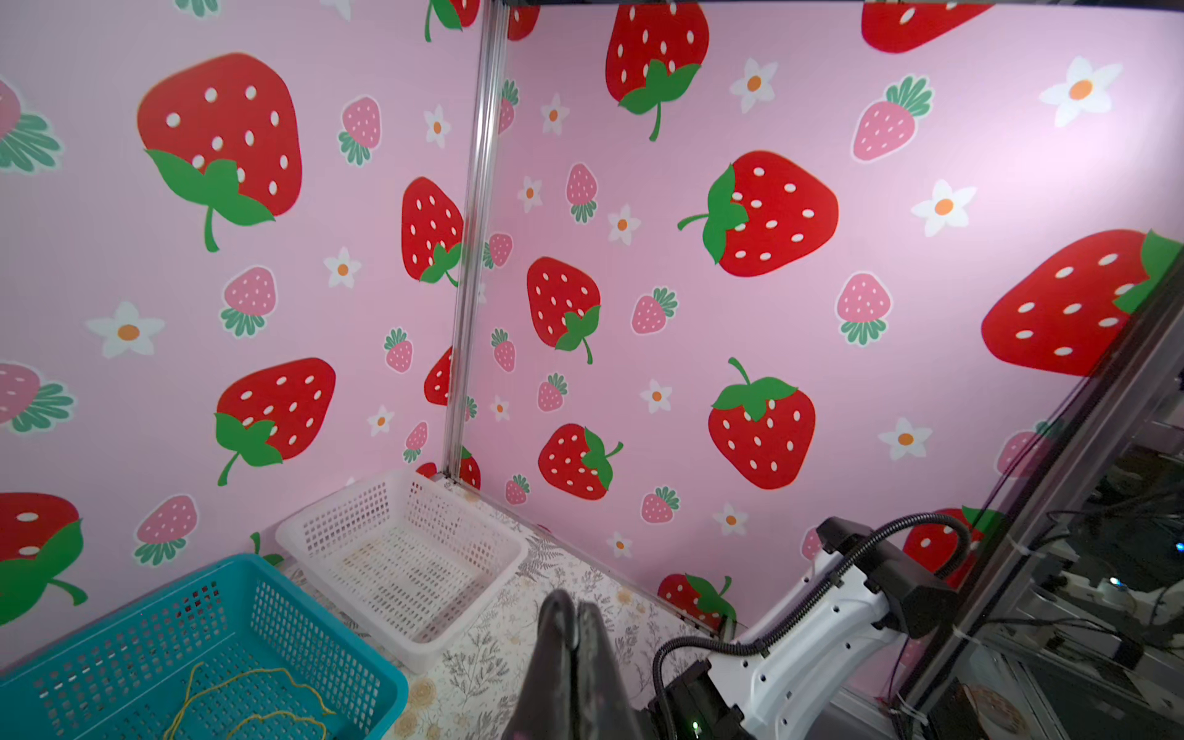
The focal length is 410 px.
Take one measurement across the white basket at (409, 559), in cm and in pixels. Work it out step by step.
Physical span ≈ 27.1 cm
Edges: (344, 610), (448, 490)
Span in pixels = √((448 - 344)² + (610 - 490)²) = 159 px
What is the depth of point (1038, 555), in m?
0.56
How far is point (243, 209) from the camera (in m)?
0.55
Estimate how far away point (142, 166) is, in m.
0.46
